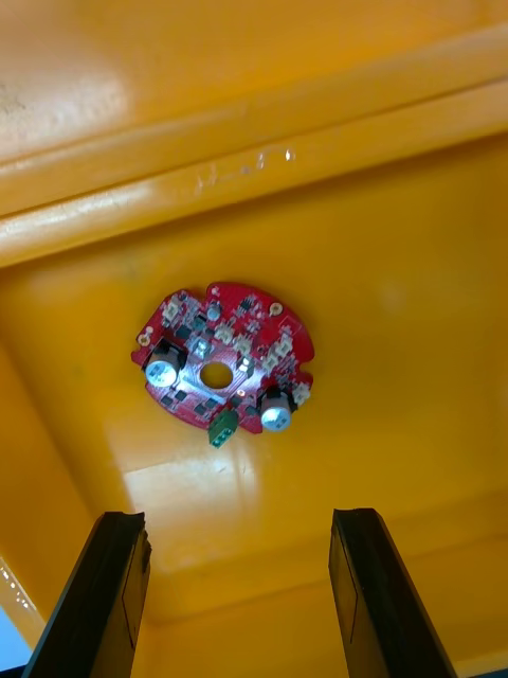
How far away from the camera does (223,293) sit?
20.0 centimetres

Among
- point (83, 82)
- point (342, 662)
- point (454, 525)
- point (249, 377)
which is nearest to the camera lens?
point (83, 82)

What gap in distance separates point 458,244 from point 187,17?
16.5 cm

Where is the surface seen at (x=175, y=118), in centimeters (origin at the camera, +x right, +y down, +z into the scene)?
(-2.2, -6.6, 13.1)

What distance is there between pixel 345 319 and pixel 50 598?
0.21 meters

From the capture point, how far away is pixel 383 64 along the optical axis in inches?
4.98

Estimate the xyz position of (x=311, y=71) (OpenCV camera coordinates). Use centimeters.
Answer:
(3.0, -11.3, 18.1)

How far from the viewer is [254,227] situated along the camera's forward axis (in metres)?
0.20

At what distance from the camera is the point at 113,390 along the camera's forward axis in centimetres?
23.0

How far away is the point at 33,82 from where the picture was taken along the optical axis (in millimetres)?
176

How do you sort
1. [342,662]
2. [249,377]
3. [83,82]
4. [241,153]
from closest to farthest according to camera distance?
[241,153]
[83,82]
[249,377]
[342,662]

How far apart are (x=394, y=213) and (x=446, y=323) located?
0.229 feet

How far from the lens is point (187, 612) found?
297mm

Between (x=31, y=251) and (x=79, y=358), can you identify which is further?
(x=79, y=358)

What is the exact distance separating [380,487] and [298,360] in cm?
11.7

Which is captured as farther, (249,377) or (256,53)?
(249,377)

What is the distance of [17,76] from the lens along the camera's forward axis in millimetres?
175

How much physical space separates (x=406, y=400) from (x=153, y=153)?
0.20m

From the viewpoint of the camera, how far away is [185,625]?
0.956 ft

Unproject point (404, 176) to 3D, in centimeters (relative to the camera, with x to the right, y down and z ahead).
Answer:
(7.7, -7.3, 19.9)

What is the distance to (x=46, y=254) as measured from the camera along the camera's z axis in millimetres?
140

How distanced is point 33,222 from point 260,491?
7.97 inches
